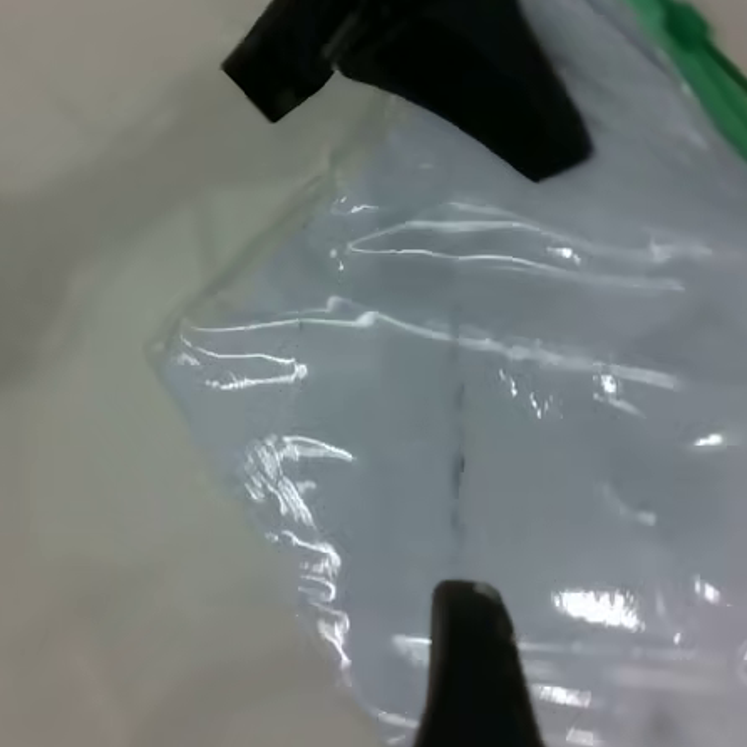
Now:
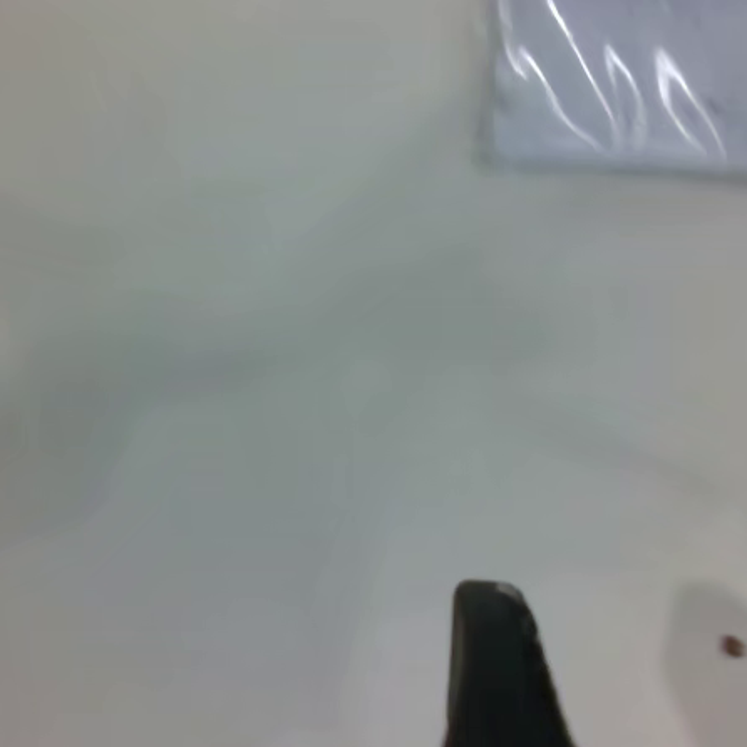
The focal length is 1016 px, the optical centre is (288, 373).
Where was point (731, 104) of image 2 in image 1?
[574, 404]
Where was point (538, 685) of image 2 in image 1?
on the gripper
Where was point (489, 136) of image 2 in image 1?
[432, 444]
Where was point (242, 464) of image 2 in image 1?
[310, 706]
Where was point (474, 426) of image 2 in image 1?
hidden
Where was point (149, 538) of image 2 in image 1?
out of view
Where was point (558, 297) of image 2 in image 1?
[506, 536]
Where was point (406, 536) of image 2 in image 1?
hidden
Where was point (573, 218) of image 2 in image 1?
[501, 485]
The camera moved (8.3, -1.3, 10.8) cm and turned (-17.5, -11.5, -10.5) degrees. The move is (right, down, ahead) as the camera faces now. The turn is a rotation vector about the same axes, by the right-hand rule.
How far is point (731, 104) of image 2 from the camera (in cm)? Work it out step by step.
Match in image 1: (574, 404)
Lens distortion: small
Without the rotation = (574, 404) rotated by (17.5, 11.5, 10.5) degrees = (843, 156)
Disparity in x = 843 - 731 = 112 px
Pixels from centre = 843 - 288 = 555 px
Depth = (focal length · move right - pixels from centre · move ahead) / disparity = (1016 · 8.3 - 555 · 10.8) / 112 = (8432.8 - 5994) / 112 = 2438.8 / 112 = 21.8 cm
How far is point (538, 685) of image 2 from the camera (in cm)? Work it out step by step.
Match in image 1: it moves with the camera, so can't triangulate
Depth ≈ 9.9 cm
